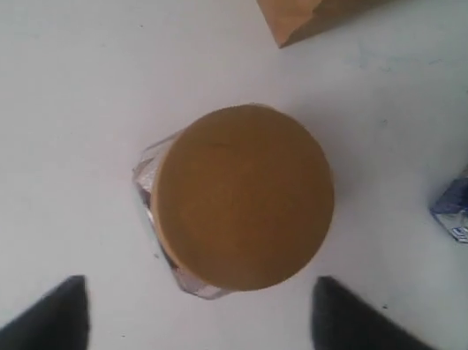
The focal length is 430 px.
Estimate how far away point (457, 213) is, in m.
0.376
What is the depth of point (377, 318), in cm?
9.3
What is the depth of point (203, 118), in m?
0.222
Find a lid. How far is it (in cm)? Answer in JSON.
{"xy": [242, 198], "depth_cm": 22.1}
